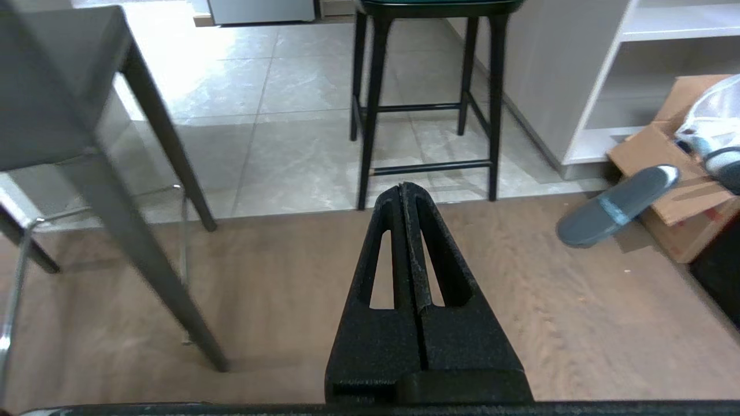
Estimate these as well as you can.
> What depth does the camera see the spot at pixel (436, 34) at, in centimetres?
218
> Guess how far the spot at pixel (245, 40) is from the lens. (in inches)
85
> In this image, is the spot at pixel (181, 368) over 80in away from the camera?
nope
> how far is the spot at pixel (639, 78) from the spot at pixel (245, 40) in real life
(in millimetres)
1957
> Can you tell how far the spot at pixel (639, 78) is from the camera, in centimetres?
135
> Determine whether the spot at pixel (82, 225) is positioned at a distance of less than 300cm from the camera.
yep
